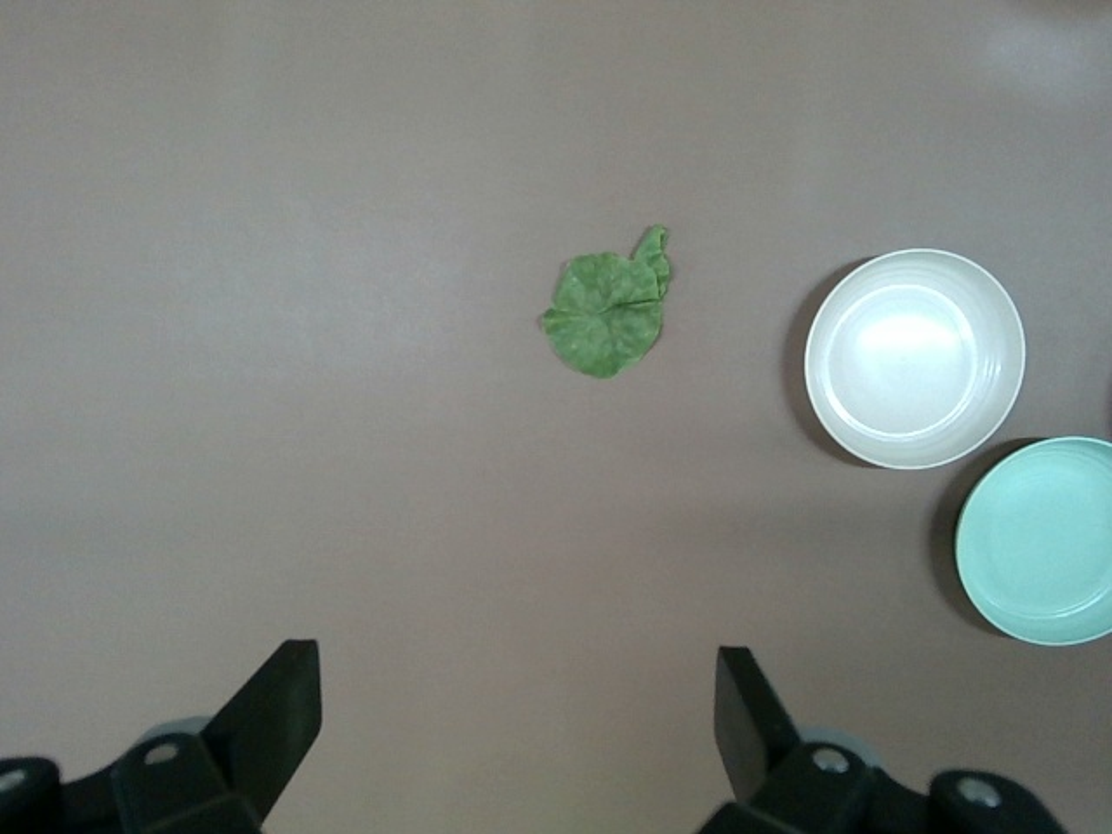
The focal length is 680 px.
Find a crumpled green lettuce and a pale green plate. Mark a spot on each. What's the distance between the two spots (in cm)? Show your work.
Crumpled green lettuce: pixel (608, 311), depth ~ 62.2 cm
Pale green plate: pixel (1043, 541), depth ~ 63.6 cm
Offset across the image ~ 46.8 cm
Depth offset = 63.6 - 62.2 = 1.4 cm
Distance = sqrt(offset across the image**2 + depth offset**2) = sqrt(46.8**2 + 1.4**2) = 46.8 cm
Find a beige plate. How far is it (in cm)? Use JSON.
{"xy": [916, 360], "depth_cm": 61.7}
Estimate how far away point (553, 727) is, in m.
0.67
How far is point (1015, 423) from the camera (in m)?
0.63
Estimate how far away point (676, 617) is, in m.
0.66
